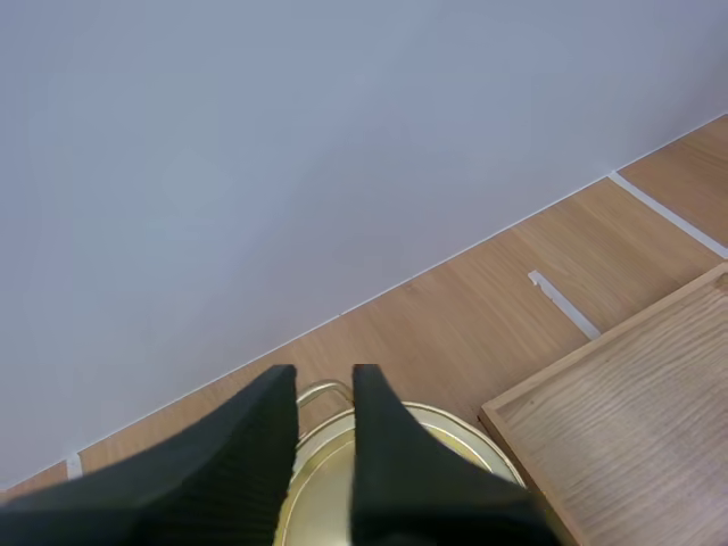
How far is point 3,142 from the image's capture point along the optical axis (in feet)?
0.618

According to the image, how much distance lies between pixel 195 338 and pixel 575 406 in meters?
0.308

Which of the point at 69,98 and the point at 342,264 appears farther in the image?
the point at 342,264

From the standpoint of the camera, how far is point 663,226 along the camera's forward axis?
452 millimetres

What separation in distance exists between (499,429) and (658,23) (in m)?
0.342

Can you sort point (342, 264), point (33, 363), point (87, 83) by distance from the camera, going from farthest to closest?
point (342, 264), point (33, 363), point (87, 83)

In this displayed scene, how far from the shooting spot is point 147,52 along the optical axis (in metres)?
0.189

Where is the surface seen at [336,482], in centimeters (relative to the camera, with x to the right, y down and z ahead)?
(-2.3, 13.5, 28.1)

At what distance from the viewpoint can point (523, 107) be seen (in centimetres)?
34.2

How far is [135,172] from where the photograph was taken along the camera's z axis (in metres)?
0.228

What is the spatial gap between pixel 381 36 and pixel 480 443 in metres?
0.248

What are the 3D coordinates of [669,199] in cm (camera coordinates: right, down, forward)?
(32.1, -7.8, 47.3)

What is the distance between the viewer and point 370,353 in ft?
1.348

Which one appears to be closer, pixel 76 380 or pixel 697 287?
pixel 76 380

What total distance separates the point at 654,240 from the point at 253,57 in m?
0.420

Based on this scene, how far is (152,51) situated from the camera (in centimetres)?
19.0

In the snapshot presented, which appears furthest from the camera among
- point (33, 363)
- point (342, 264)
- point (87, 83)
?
point (342, 264)

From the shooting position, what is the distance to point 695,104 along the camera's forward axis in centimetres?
48.3

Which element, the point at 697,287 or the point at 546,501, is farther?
the point at 697,287

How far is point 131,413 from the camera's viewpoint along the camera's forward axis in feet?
1.267

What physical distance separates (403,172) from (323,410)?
21.2 centimetres

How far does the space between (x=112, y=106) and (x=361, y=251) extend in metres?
0.219

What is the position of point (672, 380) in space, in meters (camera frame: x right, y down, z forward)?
(0.241, 0.087, 0.351)
